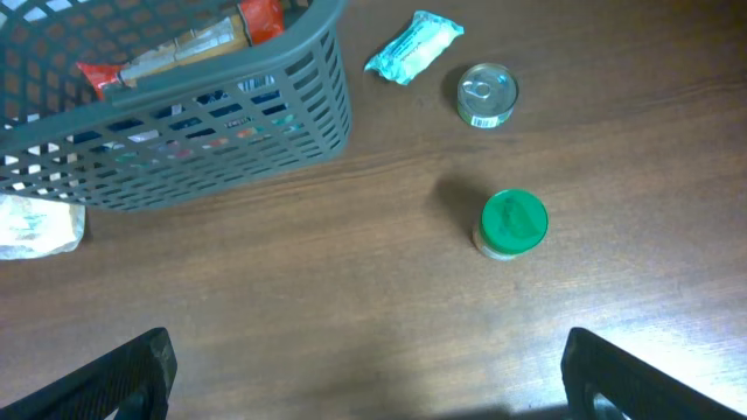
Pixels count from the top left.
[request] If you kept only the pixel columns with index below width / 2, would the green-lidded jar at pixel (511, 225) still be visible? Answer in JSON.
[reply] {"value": "no"}
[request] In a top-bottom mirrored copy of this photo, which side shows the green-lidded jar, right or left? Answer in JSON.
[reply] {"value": "right"}
